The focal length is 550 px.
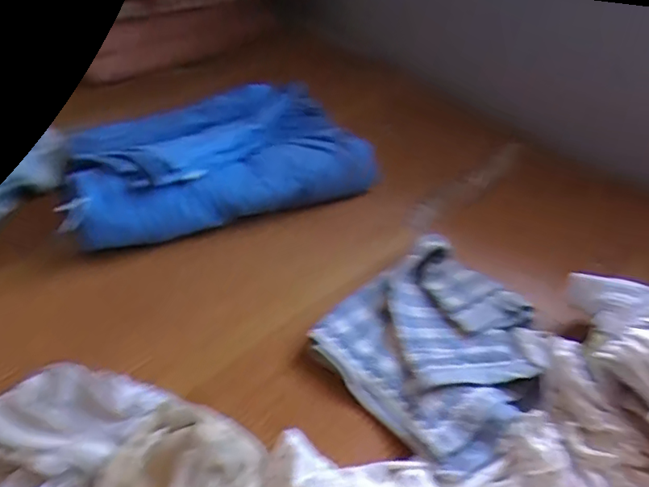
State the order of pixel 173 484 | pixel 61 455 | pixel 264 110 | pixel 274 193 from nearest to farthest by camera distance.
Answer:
pixel 173 484 → pixel 61 455 → pixel 274 193 → pixel 264 110

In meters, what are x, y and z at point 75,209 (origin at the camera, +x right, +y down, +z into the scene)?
(-0.331, -0.046, 0.729)

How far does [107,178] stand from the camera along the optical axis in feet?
2.477

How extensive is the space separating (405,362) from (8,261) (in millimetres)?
554

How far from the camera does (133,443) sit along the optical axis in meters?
0.526

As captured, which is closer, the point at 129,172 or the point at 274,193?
the point at 129,172

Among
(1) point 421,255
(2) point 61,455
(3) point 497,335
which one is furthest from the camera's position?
(1) point 421,255

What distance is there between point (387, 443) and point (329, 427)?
0.227 ft

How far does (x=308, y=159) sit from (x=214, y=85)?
1.937ft

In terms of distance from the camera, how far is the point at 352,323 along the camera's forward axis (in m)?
0.700

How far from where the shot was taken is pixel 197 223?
0.813 meters

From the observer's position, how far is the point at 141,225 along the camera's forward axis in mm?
767

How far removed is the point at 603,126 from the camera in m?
0.683

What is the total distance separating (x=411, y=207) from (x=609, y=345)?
1.200ft

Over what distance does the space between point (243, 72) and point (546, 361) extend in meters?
0.985

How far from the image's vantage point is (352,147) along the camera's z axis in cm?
92.6

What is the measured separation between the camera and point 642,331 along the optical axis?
0.599 metres

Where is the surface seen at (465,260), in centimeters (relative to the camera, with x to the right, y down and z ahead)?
(26.5, 3.1, 103.1)

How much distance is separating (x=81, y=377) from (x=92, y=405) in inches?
1.65

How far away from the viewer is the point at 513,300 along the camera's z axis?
72.7 cm

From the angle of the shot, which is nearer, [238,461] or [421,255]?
[238,461]

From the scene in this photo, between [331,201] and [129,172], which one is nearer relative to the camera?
[129,172]

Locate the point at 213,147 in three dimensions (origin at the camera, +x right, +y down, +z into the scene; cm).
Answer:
(-17.3, -14.9, 85.6)
